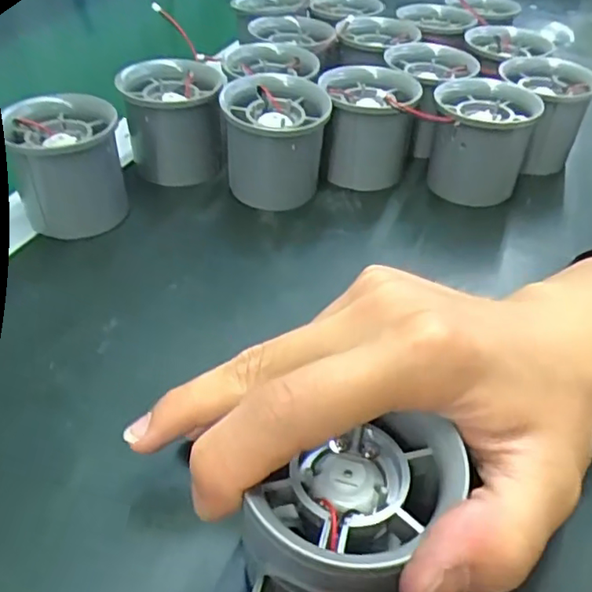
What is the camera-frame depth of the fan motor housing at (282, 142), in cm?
31.3
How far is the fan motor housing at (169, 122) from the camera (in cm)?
33.0
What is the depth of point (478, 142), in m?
0.304
